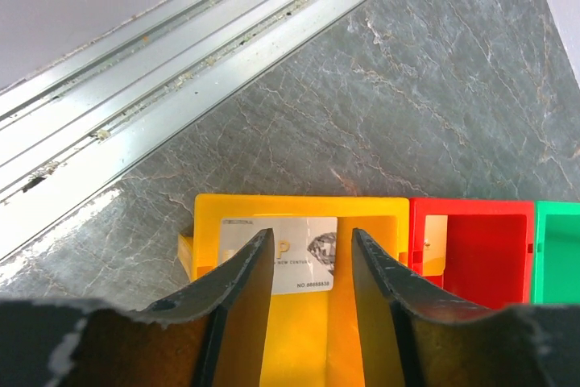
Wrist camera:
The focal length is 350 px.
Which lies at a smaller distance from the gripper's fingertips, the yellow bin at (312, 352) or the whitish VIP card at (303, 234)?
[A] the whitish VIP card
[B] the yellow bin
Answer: [A]
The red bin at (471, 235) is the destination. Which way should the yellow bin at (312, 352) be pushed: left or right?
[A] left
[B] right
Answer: [B]
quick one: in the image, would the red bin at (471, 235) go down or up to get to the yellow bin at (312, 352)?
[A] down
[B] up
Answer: [A]
